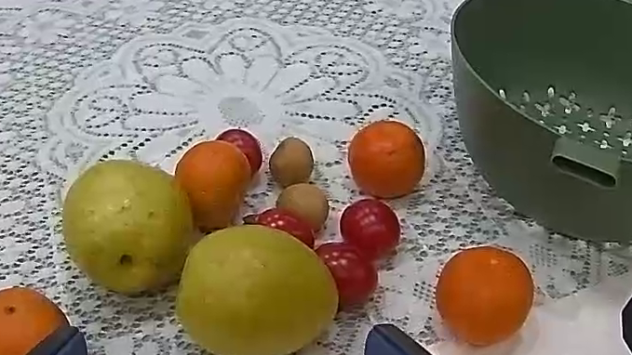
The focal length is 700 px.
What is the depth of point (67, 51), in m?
0.524
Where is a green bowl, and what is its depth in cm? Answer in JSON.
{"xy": [600, 118], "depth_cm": 43.9}
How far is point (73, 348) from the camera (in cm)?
13.2
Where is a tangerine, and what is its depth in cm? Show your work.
Location: (388, 160)
Edge pixels: (347, 159), (424, 159)
Span in pixels = 424 - 347 = 77 px
Actual span ≈ 4.3 cm
Distance from the camera = focal length * actual span / span in pixels = 700 * 4.3 / 77 = 39.1 cm
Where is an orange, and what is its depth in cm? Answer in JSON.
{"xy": [487, 290], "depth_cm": 29.0}
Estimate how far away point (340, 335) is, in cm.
31.8
